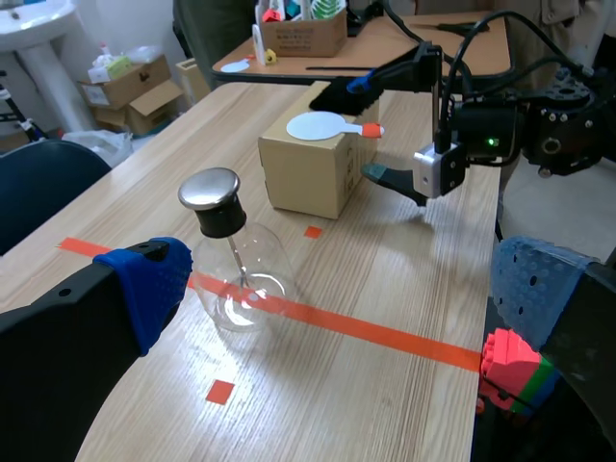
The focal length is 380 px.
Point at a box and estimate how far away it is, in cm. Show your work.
Location: (313, 177)
Edges: (276, 120), (350, 194)
Size in pixels = √((350 − 276)² + (194 − 120)²) = 105 px
Real size ≈ 13.2 cm
Depth = focal length × real size ÷ size in pixels = 380 × 13.2 ÷ 105 = 47.8 cm
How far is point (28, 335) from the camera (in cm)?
6.3
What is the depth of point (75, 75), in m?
2.135
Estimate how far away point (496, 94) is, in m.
0.324
